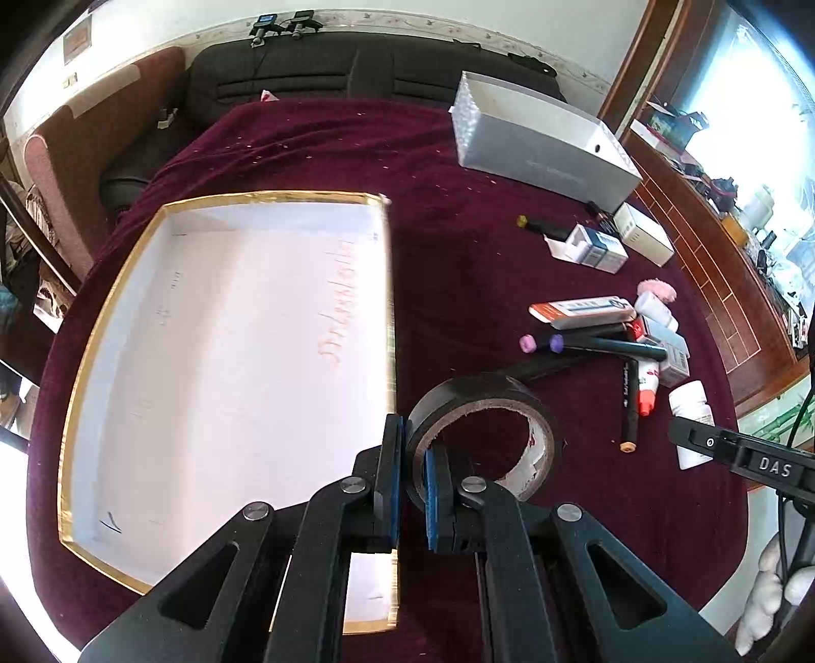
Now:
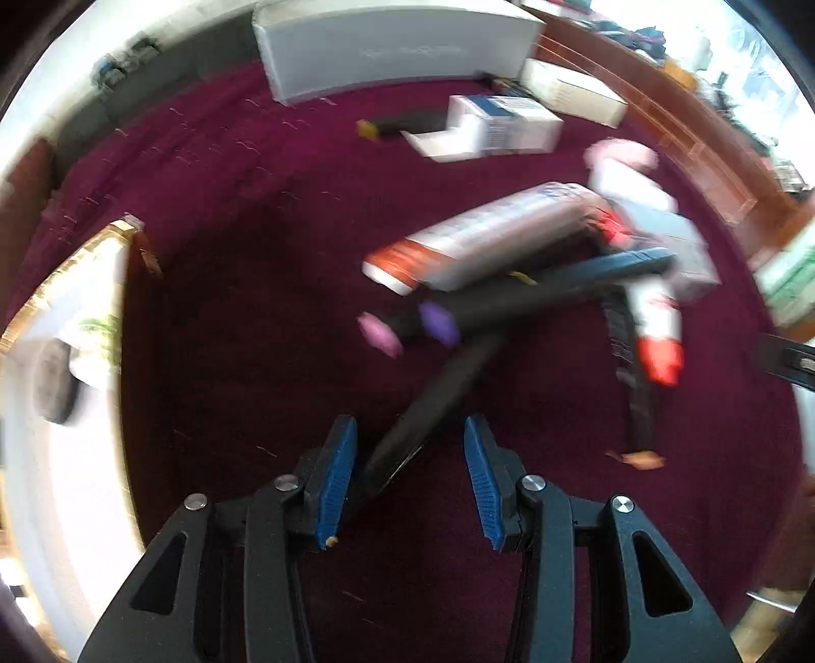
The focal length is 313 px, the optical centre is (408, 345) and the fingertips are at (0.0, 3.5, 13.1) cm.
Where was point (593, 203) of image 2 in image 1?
[632, 315]
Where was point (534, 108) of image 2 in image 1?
[617, 245]
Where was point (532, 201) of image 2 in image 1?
[604, 304]
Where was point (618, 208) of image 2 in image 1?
[645, 321]
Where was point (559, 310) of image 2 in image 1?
[602, 361]
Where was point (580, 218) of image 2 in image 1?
[624, 321]
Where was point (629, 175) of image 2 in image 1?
[656, 302]
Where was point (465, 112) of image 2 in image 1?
[582, 239]
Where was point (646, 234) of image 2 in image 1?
[656, 339]
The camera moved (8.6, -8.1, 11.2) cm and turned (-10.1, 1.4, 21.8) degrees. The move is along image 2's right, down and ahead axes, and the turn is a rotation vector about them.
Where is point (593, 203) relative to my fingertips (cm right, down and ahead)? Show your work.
Same point in image 1: (632, 315)
Lens distortion: too large to triangulate
Depth ≈ 15.6 cm
Right of the camera ≈ 11.6 cm
Down from the camera ≈ -8.9 cm
Offset = (right, down, depth) - fingertips = (11.6, -8.9, 15.6) - (0.0, 3.5, 13.1) = (11.6, -12.4, 2.5) cm
If I closed now, would that point be between the fingertips? no
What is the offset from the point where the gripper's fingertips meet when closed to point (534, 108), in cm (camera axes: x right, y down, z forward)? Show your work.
Same point in image 1: (617, 245)
Lens distortion: too large to triangulate
Depth ≈ 18.0 cm
Right of the camera ≈ 9.9 cm
Down from the camera ≈ -18.8 cm
Offset = (right, down, depth) - fingertips = (9.9, -18.8, 18.0) - (0.0, 3.5, 13.1) = (9.9, -22.3, 4.9) cm
If I closed now, would that point be between the fingertips? no
